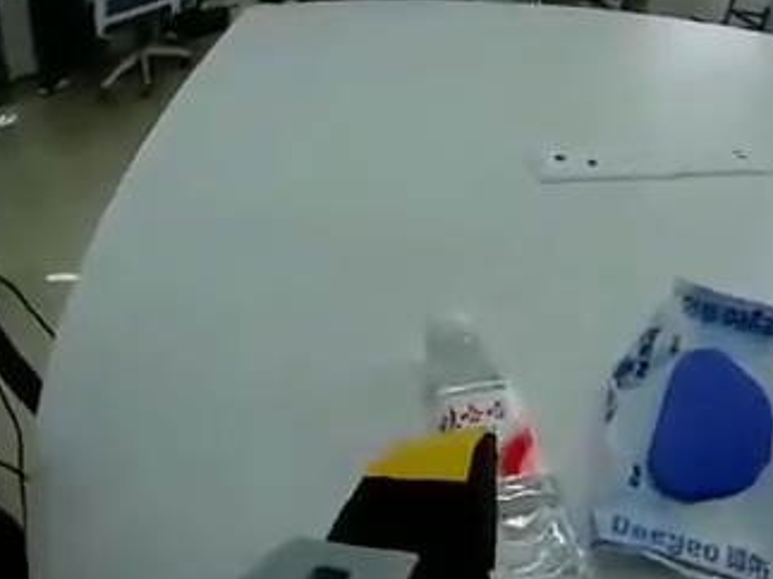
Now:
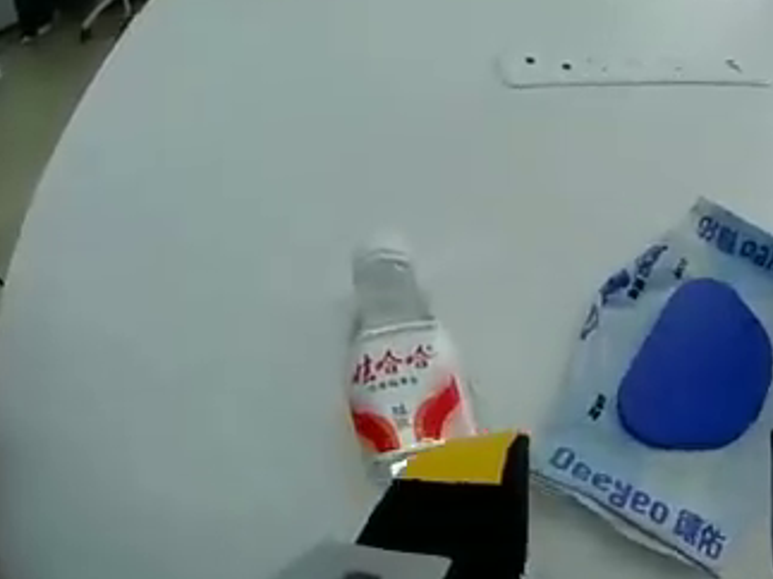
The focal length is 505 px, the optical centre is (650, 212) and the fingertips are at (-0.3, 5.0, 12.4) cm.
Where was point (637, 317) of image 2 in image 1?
[648, 393]
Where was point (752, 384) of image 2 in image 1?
[758, 433]
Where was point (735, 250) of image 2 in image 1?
[718, 319]
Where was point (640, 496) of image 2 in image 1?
[693, 542]
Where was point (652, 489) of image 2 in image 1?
[700, 535]
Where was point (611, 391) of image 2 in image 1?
[642, 460]
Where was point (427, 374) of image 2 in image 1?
[504, 423]
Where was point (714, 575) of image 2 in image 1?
out of view
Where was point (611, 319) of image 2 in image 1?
[627, 399]
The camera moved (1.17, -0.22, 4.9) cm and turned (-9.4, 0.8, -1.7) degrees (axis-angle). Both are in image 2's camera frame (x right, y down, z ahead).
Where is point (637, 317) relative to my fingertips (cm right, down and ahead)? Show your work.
Same point in image 1: (648, 393)
Lens distortion: too large to triangulate
Depth ≈ 27.4 cm
Right of the camera = (x − centre x) × depth ÷ focal length = (637 − 650) × 27.4 ÷ 505 = -0.7 cm
Down from the camera = (y − centre y) × depth ÷ focal length = (317 − 212) × 27.4 ÷ 505 = 5.7 cm
From the fingertips = (right, down, depth) − fingertips = (-0.7, 5.7, 27.4) − (-0.3, 5.0, 12.4) = (-0.4, 0.7, 15.0) cm
Between the fingers? no
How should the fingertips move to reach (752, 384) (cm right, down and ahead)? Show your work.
Same point in image 1: (758, 433)
Lens distortion: too large to triangulate
Depth ≈ 26.2 cm
Right of the camera ≈ 5.6 cm
Down from the camera ≈ 9.4 cm
From the fingertips = (right, down, depth) − fingertips = (5.6, 9.4, 26.2) − (-0.3, 5.0, 12.4) = (5.9, 4.4, 13.8) cm
Between the fingers? no
